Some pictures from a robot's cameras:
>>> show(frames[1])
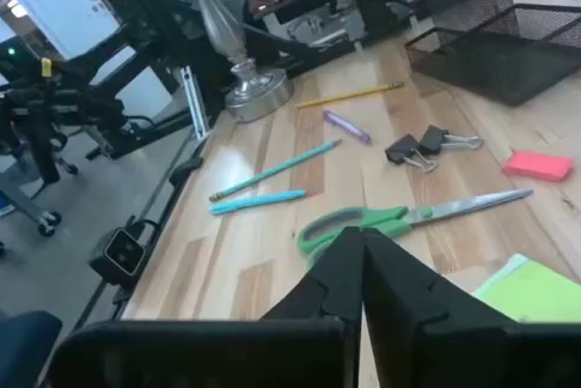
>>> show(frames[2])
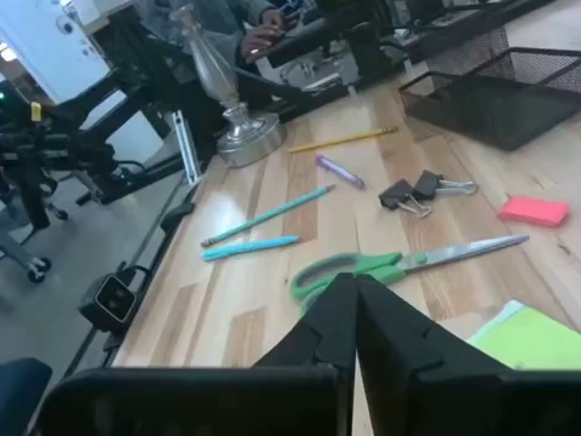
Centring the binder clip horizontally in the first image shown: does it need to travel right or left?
Left

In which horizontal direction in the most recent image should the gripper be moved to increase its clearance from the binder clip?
Left

